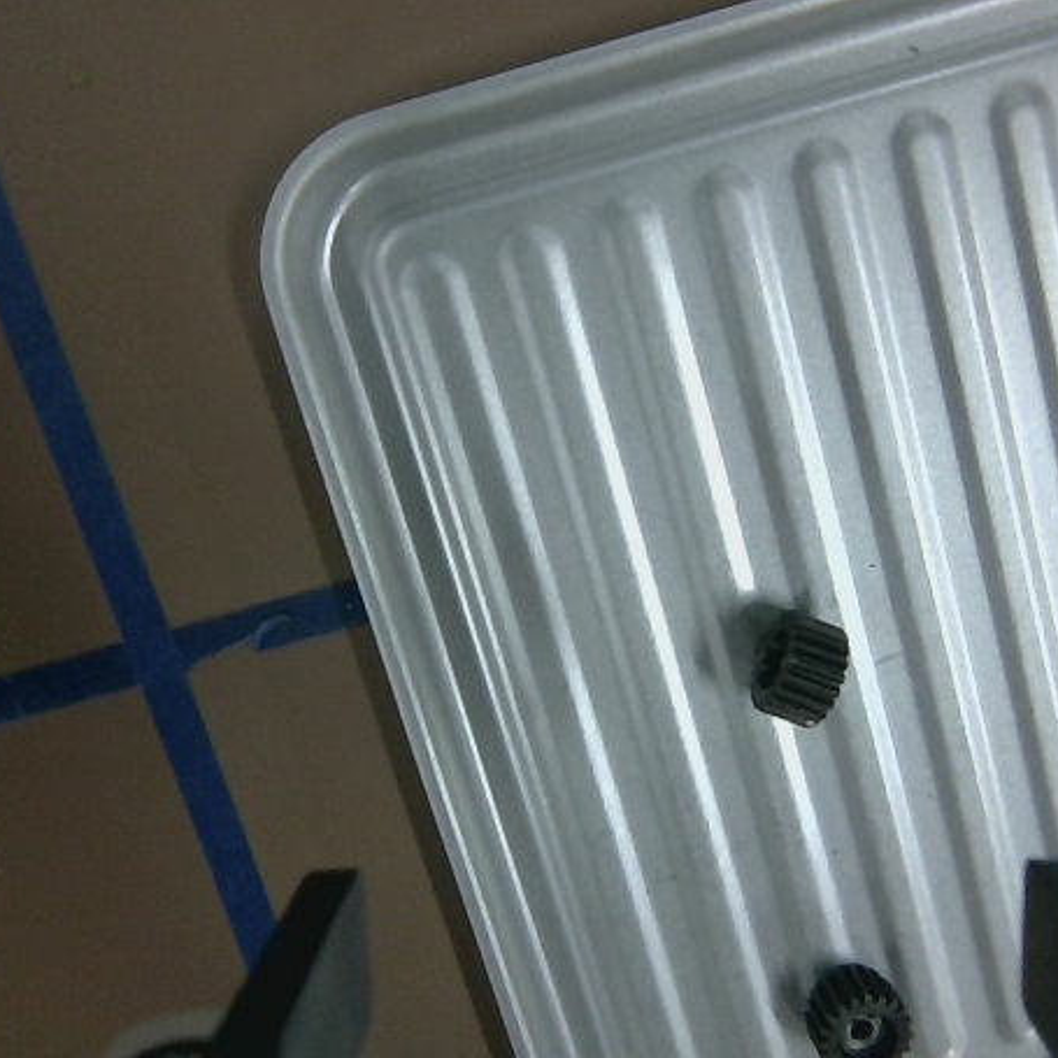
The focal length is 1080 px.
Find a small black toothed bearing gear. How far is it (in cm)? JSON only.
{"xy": [859, 1017], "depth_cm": 23.7}
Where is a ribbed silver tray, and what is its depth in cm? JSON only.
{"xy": [889, 301], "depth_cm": 22.0}
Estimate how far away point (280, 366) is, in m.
0.218
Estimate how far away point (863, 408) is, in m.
0.223
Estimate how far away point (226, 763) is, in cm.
23.2
